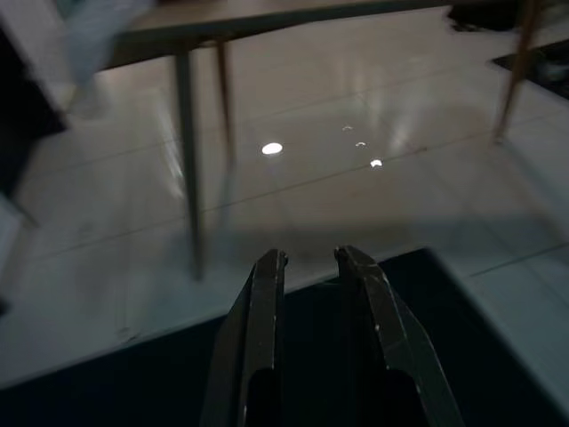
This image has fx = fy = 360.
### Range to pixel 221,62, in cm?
109.8 cm

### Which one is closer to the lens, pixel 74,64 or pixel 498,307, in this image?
pixel 74,64

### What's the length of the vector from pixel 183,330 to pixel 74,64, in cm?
65.7 cm

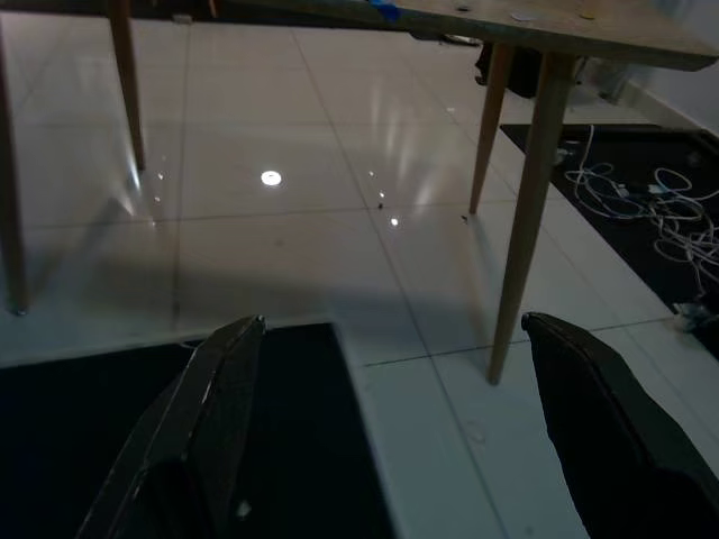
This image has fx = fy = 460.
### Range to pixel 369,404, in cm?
94.3 cm

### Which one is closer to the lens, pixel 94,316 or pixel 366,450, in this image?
pixel 366,450

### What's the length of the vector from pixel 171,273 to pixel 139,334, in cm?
19.4 cm

